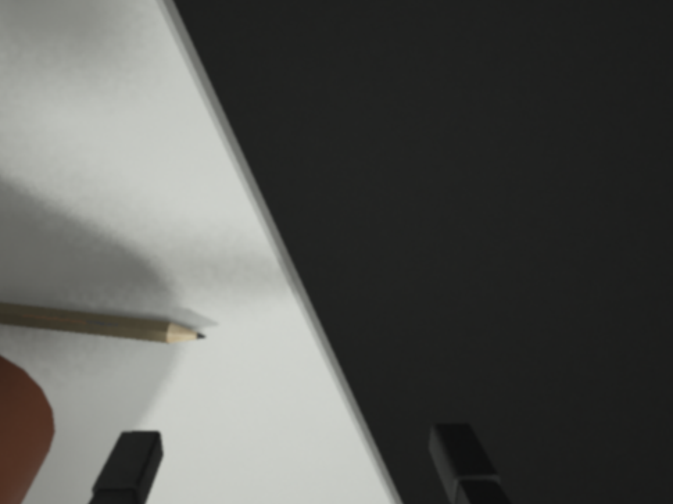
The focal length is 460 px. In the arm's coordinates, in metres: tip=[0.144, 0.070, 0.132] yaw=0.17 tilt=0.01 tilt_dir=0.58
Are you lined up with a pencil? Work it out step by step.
Pencil: at (43, 318)
Going straight down, the gripper lands at: (293, 289)
Gap right in the image ~ -0.103 m
Gap up in the image ~ -0.007 m
Image right, in the arm's axes = (cos(yaw), sin(yaw)) = (cos(0.17), sin(0.17)) = (0.986, 0.169)
Image up, in the arm's axes = (-sin(yaw), cos(yaw)) = (-0.169, 0.986)
Move = gap right * image right + gap up * image up = -0.103 * (0.986, 0.169) + (-0.007) * (-0.169, 0.986) = (-0.100, -0.024) m
Target = tip + move = (0.144, 0.070) + (-0.100, -0.024) = (0.044, 0.046) m
Distance to move = sqrt((-0.100)**2 + (-0.024)**2) = 0.103 m
Lined up (within 0.02 m)? 0.103 >= 0.02, so no
